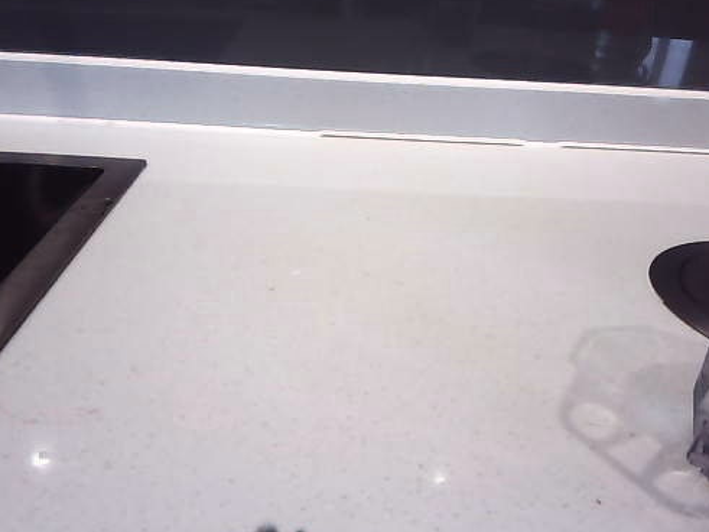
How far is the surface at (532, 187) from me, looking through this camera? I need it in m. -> 0.542 m
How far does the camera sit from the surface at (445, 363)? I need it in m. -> 0.311 m
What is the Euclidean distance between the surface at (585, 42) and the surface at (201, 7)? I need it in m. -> 0.359 m
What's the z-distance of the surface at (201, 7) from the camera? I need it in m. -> 0.611 m
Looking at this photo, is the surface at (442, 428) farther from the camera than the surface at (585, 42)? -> No
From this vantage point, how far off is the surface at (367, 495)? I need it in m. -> 0.235 m
